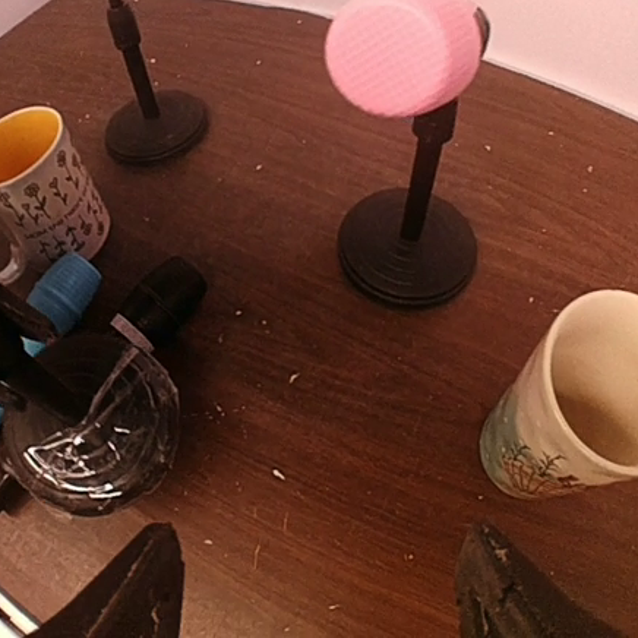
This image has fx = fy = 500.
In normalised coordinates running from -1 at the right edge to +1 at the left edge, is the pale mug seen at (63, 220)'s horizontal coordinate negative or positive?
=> Positive
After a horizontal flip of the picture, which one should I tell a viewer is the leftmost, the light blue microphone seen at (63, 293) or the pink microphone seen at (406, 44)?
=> The pink microphone
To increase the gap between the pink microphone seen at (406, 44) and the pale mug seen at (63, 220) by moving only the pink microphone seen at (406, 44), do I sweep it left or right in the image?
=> Right
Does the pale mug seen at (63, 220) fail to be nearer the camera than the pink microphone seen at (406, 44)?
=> Yes
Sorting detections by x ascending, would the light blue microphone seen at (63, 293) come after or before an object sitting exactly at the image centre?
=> Before
